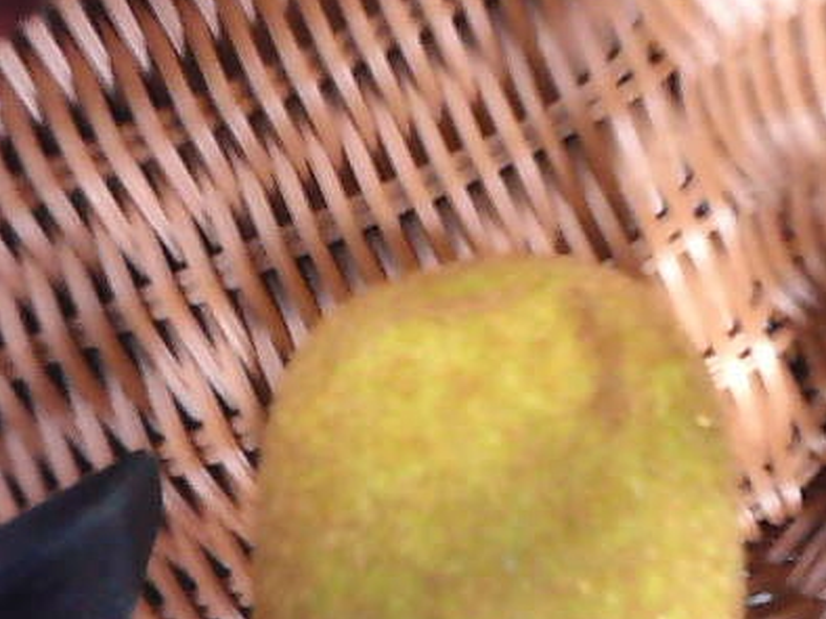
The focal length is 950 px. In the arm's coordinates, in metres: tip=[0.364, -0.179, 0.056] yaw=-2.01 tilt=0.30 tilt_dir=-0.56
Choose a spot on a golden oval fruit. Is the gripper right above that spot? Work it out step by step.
Golden oval fruit: pixel (497, 519)
Going straight down, the gripper lands at: (524, 471)
Offset right in the image: about -0.004 m
Offset up in the image: about 0.002 m
Image right, in the arm's axes = (cos(yaw), sin(yaw)) = (cos(-2.01), sin(-2.01)) = (-0.425, -0.905)
Image up, in the arm's axes = (-sin(yaw), cos(yaw)) = (0.905, -0.425)
Move = offset right * image right + offset up * image up = -0.004 * (-0.425, -0.905) + 0.002 * (0.905, -0.425) = (0.004, 0.003) m
New position = tip + move = (0.364, -0.179) + (0.004, 0.003) = (0.368, -0.176) m
Distance to move = sqrt(0.004^2 + 0.003^2) = 0.005 m
Lined up (within 0.02 m)? 0.005 < 0.02, so yes
